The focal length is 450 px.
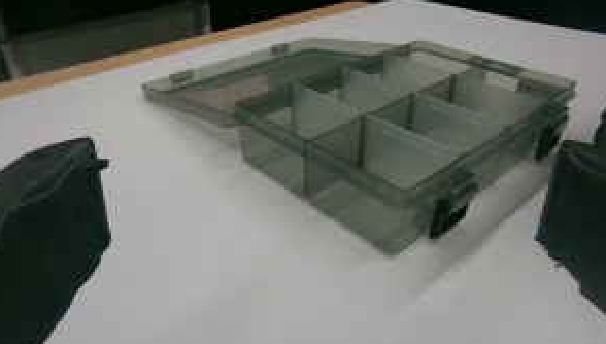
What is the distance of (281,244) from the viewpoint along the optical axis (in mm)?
231

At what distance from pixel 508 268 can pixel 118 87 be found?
354 millimetres

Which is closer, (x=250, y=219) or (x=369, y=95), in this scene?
(x=250, y=219)

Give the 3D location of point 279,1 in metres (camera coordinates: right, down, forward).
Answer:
(-0.111, -0.797, 2.082)

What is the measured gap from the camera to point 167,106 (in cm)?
35.4

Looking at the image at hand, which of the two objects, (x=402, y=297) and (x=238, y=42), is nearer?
(x=402, y=297)

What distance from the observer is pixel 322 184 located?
244 millimetres

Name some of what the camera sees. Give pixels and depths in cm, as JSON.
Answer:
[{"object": "box", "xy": [402, 136], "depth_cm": 24.5}]

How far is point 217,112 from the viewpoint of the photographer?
0.992ft

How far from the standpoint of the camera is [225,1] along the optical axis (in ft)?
6.671

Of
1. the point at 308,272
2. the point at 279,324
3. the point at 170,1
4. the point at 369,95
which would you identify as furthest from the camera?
the point at 170,1

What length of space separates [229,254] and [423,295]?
0.311 ft

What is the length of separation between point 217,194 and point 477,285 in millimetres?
150

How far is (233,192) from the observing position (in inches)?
10.59

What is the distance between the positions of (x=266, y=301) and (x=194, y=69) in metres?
0.280

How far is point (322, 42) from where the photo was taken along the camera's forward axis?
1.641 ft

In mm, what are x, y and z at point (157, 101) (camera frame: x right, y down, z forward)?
(-121, -58, 370)

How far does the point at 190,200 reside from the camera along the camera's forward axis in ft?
0.860
